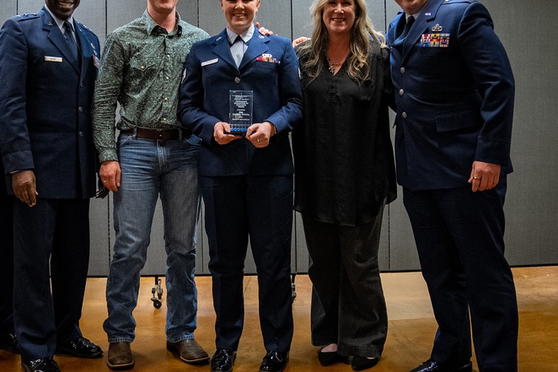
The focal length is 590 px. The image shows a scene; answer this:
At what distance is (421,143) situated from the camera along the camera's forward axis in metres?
2.50

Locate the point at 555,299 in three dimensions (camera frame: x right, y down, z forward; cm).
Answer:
(180, 73, 410)

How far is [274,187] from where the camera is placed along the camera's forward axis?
2.59 m

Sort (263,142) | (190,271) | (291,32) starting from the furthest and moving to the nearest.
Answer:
(291,32)
(190,271)
(263,142)

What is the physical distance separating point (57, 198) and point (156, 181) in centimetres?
45

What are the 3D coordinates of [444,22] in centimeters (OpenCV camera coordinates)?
(67, -66, 243)

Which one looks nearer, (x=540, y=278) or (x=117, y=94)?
(x=117, y=94)

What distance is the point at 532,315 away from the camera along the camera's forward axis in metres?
3.72

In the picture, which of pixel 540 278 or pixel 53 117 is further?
pixel 540 278

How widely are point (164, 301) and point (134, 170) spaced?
5.47 ft

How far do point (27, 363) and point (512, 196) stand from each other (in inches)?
134

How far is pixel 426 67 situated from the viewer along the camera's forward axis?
2.46 m

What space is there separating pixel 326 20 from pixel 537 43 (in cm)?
242

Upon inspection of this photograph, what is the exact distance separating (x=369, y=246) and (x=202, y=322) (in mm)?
1283

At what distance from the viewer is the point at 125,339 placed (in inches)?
109

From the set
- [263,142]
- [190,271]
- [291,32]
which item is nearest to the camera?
[263,142]

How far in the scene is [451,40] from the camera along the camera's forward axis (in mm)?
2414

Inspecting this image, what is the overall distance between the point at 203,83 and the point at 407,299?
2.29m

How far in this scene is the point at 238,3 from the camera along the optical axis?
2.56 meters

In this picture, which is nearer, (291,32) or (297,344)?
(297,344)

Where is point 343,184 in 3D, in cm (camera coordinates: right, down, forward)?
(28, -1, 262)

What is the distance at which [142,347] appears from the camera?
3.05 metres

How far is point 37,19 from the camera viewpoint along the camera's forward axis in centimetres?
261
